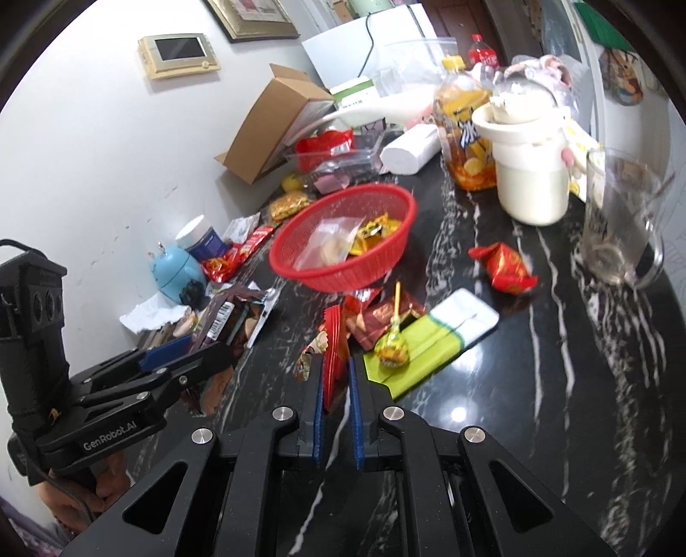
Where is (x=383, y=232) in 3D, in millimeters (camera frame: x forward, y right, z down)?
(283, 51, -66)

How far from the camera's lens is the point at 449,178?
0.381m

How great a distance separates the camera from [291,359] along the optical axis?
10.39 inches

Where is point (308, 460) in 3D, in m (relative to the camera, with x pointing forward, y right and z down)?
(0.063, -0.008, 0.047)

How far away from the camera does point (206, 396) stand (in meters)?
0.146

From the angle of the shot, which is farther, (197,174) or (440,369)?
(197,174)

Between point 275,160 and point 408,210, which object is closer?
point 408,210

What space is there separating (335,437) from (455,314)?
0.143 meters

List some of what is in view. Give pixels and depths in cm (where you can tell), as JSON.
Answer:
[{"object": "white jar", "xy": [532, 180], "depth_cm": 19.7}, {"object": "intercom panel", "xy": [179, 53]}, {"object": "black marble-look table", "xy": [535, 385], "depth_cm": 14.7}, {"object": "dark tabletop", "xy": [458, 413], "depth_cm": 16.3}, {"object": "glass mug", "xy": [618, 231]}]

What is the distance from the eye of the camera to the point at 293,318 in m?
0.305

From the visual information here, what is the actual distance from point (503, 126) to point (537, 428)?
0.249m

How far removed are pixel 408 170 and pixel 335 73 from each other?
750 millimetres

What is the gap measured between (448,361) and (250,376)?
0.668ft

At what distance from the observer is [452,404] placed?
170 millimetres

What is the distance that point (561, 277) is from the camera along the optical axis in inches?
7.40

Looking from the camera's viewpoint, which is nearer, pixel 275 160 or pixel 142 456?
pixel 142 456

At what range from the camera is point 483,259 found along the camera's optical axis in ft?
0.719

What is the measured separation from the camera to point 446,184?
0.370 metres
